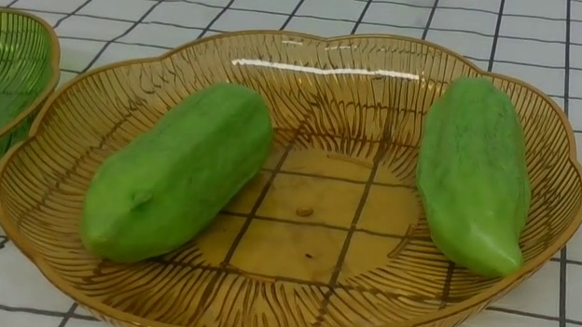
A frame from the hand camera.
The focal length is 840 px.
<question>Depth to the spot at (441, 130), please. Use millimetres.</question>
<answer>Approx. 380 millimetres.</answer>
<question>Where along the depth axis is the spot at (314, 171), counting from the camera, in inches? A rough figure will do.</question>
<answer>Approx. 17 inches.</answer>
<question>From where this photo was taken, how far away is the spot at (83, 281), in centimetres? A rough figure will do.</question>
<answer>Approx. 35 centimetres.</answer>
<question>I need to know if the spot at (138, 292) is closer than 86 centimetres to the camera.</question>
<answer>Yep.</answer>
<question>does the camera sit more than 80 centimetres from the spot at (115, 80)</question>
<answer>Nope.</answer>
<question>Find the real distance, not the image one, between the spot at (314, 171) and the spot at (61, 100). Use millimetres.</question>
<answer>Approx. 128 millimetres.</answer>
